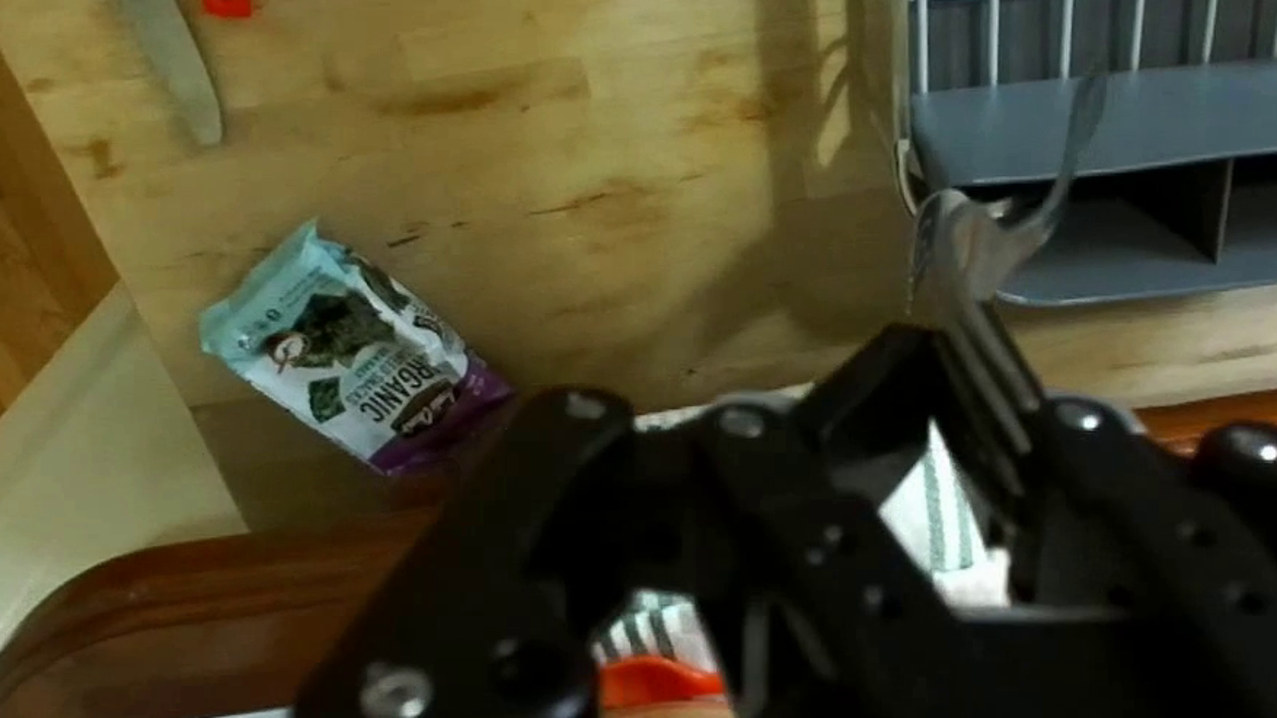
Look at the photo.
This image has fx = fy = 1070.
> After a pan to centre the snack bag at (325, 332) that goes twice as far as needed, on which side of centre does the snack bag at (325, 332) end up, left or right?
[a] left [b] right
[b] right
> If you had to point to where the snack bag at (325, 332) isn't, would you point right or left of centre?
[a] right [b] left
[a] right
